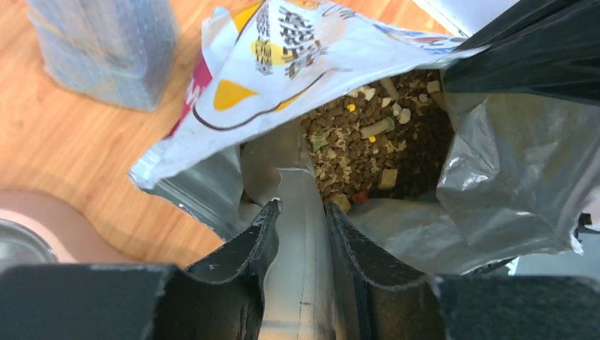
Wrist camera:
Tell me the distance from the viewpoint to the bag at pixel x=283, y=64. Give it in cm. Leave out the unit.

15.9

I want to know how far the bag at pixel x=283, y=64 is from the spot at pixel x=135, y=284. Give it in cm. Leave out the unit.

14.4

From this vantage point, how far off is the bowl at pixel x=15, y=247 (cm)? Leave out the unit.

26.9

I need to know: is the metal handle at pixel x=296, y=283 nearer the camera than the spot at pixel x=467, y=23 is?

Yes.

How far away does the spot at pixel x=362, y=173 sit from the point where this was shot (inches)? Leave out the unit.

11.7

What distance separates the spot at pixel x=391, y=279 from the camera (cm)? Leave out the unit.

6.7

